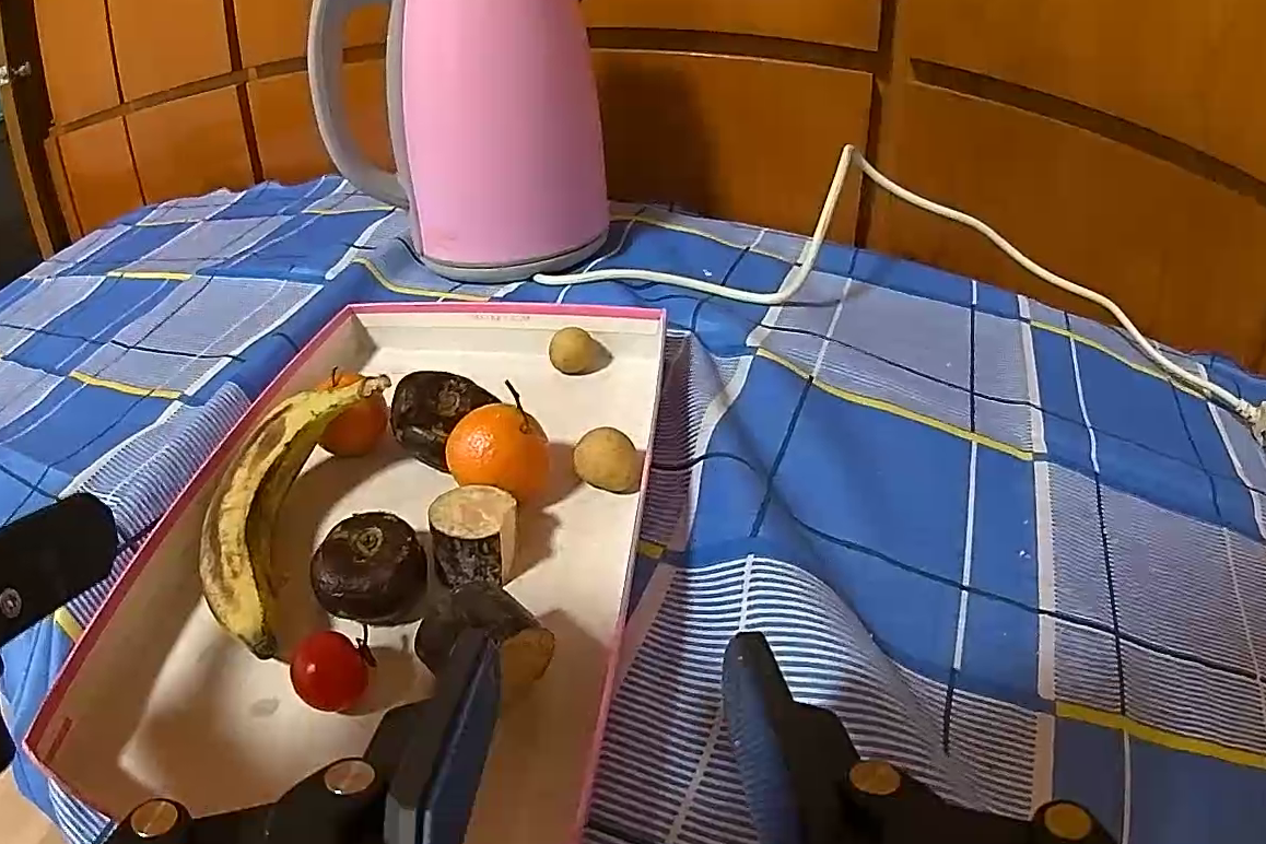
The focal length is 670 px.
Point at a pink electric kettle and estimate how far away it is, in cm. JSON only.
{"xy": [493, 113], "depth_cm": 37.5}
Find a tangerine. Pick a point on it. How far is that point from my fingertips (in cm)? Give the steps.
Where the fingertips would meet: pixel (616, 654), depth ≈ 12.9 cm
Tangerine: pixel (500, 448), depth ≈ 25.5 cm
Forward = object depth − fingertip depth = 25.5 − 12.9 = 12.6 cm
Right of the fingertips ≈ -4.3 cm
Down from the fingertips ≈ -4.4 cm
Straight-line distance = √(forward² + right² + down²) = √(12.6² + (-4.3)² + (-4.4)²) = 14.0 cm
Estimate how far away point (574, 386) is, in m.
0.345
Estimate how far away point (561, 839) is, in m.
0.171
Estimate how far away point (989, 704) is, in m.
0.204
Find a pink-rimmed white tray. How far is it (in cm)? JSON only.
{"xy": [160, 705], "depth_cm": 19.7}
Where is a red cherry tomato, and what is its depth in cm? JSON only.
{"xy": [329, 670], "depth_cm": 19.1}
